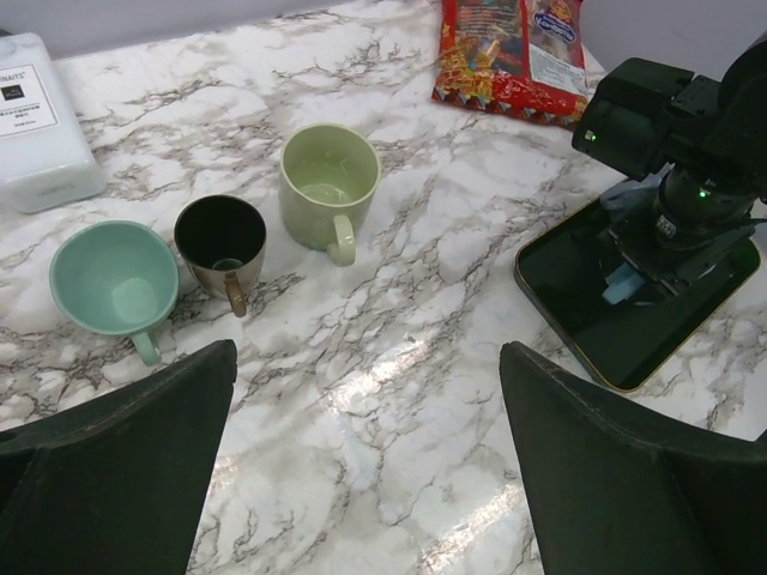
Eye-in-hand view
Q1. If the gripper must move toward the brown mug, should it shift right or left in this view?
A1. left

Q2. If you slide a sheet of paper up over the printed photo from its bottom edge, which of the teal handle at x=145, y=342 or the brown mug gets hidden first?
A2. the teal handle

